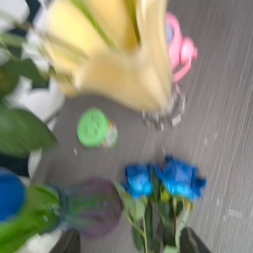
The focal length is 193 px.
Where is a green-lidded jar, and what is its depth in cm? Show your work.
Location: (96, 128)
Edges: (77, 127), (117, 127)
Size in the image = 117 - 77 = 40 px
Real size: about 7.9 cm
Depth = focal length * real size / size in the image = 193 * 7.9 / 40 = 38.1 cm
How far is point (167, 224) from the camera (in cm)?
28.3
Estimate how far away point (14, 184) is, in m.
0.133
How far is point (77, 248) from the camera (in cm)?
8.3
